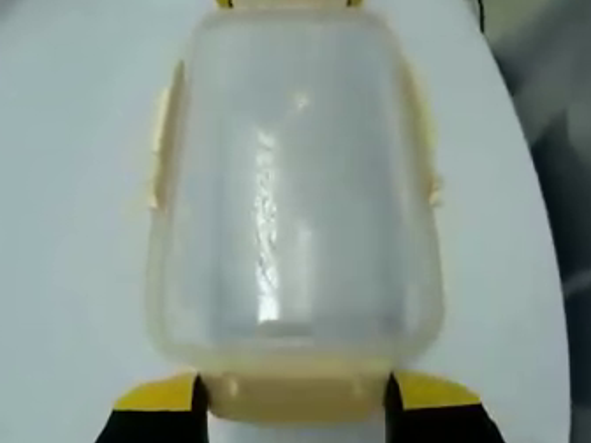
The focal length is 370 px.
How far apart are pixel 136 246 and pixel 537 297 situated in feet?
0.92

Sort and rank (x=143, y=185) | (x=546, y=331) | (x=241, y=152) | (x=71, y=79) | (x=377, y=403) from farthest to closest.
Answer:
(x=71, y=79) → (x=143, y=185) → (x=546, y=331) → (x=241, y=152) → (x=377, y=403)

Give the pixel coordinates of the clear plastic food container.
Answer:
(292, 183)

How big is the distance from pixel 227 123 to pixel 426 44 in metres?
0.21

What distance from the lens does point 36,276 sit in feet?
0.77

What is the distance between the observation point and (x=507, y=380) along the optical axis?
0.20 m

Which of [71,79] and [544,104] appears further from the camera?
[71,79]

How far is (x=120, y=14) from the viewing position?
0.33m

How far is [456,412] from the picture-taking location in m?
0.08

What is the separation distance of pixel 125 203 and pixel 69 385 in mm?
141

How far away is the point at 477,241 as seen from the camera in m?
0.23

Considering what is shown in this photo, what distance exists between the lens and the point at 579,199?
0.24 m

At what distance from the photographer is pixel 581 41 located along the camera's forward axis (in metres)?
0.21

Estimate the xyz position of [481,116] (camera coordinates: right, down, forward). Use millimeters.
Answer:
(149, -82, 264)

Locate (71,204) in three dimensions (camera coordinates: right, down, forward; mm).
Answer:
(-175, -11, 255)

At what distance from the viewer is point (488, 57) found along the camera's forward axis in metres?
0.28

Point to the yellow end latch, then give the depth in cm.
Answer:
(296, 398), 12.2 cm

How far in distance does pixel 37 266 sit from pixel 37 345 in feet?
0.20

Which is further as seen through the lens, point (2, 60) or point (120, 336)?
point (2, 60)
